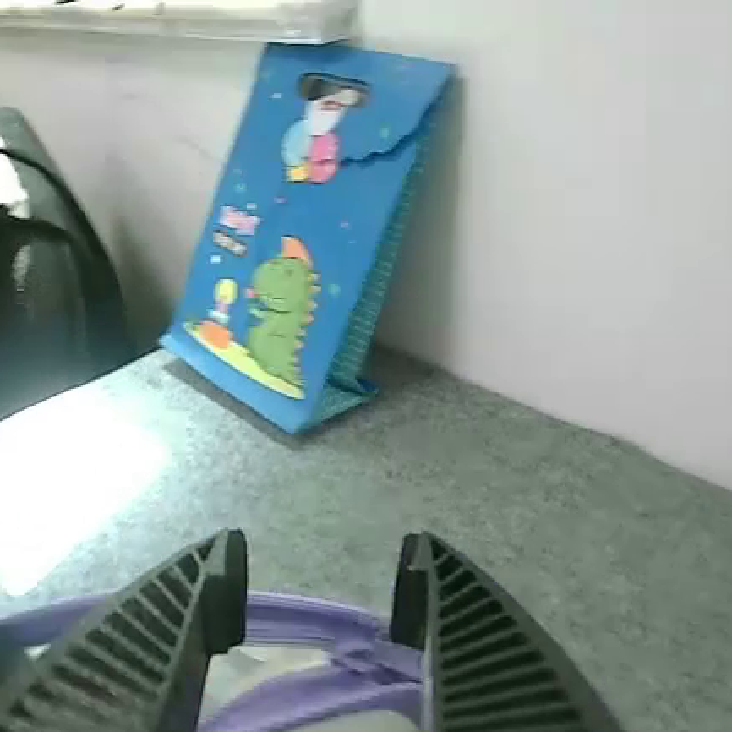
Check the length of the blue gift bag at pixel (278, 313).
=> About 271 mm.
